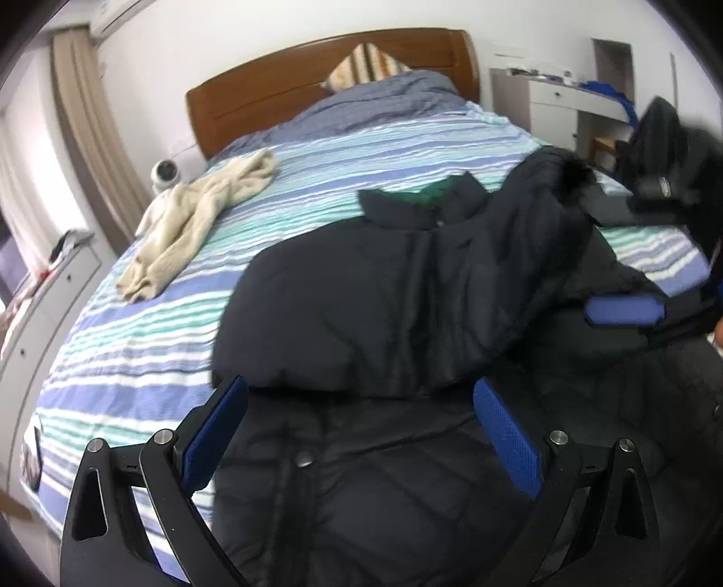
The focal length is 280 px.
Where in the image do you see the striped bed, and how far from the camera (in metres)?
(136, 325), 0.354 metres

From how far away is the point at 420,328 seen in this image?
0.197 m

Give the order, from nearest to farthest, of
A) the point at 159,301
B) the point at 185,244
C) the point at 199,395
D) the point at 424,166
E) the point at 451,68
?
the point at 199,395 → the point at 159,301 → the point at 185,244 → the point at 424,166 → the point at 451,68

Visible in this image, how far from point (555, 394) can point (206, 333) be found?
37.6 centimetres

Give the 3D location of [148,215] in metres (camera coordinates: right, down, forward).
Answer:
(-0.806, -0.326, 0.800)

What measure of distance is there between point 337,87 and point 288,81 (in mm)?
296

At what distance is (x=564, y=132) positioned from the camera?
1.178m

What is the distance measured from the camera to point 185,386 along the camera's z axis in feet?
0.876

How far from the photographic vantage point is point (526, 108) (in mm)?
1154

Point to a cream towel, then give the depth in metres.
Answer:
(199, 221), 0.522 metres

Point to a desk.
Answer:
(565, 104)

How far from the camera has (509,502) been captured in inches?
4.39

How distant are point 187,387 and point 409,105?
1379 mm

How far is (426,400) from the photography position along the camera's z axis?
18.6 cm

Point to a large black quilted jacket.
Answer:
[384,294]

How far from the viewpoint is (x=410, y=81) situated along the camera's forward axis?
3.595 ft

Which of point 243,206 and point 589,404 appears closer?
point 589,404

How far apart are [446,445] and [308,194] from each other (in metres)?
0.587

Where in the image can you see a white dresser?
(32, 307)

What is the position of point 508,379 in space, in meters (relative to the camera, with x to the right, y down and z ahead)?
(0.110, 0.059, 0.181)

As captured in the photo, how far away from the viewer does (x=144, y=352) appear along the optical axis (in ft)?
1.018

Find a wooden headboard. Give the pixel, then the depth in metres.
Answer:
(316, 77), 1.187 metres

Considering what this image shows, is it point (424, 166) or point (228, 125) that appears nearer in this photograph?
point (424, 166)
